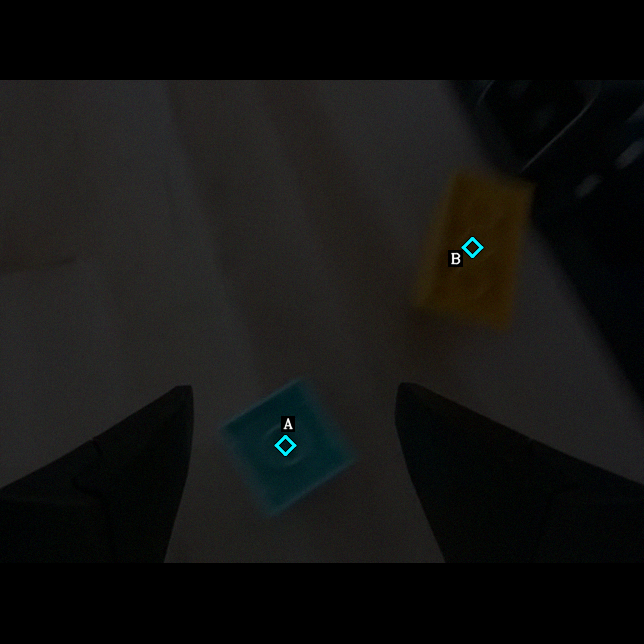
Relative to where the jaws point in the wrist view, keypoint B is 2.7 cm up.
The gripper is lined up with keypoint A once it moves 0.2 cm left and 2.7 cm down.
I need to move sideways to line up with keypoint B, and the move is 7.2 cm right.
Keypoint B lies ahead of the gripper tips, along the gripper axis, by 7.0 cm.
